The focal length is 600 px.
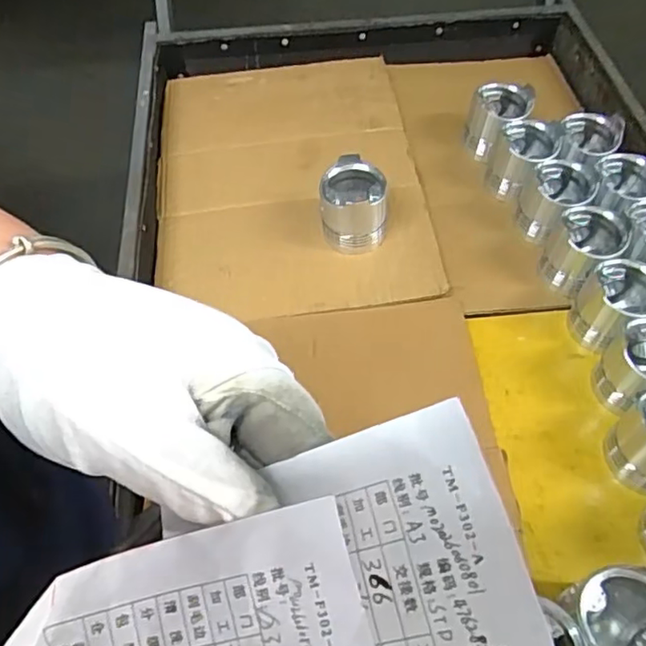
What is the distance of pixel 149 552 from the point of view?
0.166 m

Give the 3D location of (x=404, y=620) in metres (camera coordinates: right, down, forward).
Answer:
(0.021, 0.076, 0.152)

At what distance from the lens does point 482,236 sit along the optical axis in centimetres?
82.6

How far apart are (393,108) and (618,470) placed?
61.8 cm

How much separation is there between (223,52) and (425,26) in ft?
1.146

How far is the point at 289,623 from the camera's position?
156 millimetres

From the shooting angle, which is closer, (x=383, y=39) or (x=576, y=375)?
(x=576, y=375)

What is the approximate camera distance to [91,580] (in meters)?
0.165

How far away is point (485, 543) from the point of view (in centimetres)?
14.7

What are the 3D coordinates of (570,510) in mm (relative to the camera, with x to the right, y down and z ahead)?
(254, 192, 612)

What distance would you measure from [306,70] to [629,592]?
2.885 ft

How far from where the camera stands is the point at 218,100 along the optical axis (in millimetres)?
989

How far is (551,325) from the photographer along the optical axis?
2.426 feet

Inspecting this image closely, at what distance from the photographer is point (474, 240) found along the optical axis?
0.823 metres

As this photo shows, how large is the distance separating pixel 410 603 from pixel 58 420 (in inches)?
4.04

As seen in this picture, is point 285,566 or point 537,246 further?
point 537,246

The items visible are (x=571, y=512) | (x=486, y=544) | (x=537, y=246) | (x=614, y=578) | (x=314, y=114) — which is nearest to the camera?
(x=486, y=544)

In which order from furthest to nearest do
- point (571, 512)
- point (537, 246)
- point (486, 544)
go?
point (537, 246) → point (571, 512) → point (486, 544)

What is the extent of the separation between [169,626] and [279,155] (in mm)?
820

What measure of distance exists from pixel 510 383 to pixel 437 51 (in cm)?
65.2

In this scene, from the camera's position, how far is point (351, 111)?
0.947 metres

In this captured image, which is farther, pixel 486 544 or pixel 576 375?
pixel 576 375

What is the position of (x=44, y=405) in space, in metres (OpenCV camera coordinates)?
(-0.073, 0.022, 0.157)
